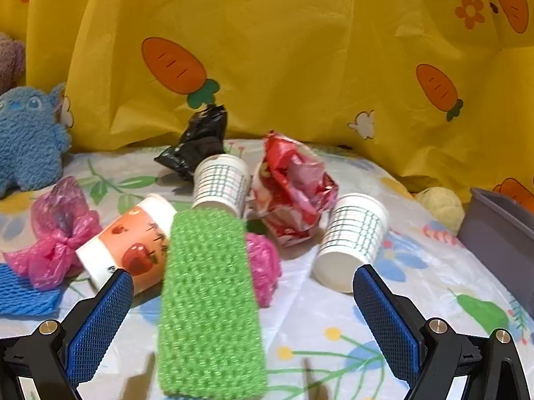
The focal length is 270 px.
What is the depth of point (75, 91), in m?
0.345
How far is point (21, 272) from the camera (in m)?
0.159
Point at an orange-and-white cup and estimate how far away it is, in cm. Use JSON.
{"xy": [134, 245], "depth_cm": 18.0}
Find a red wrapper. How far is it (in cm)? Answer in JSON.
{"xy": [292, 186], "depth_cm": 22.3}
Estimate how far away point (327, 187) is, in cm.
24.5
